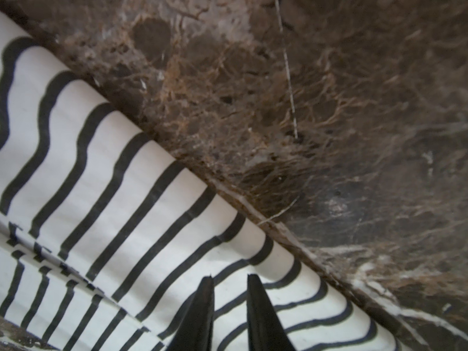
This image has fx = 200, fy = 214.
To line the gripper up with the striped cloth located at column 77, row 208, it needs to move 76mm to the left.
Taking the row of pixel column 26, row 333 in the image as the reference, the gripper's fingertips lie above it.
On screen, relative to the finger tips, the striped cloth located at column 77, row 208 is higher.
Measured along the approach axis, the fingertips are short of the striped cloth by 17mm.
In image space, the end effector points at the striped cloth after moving up.
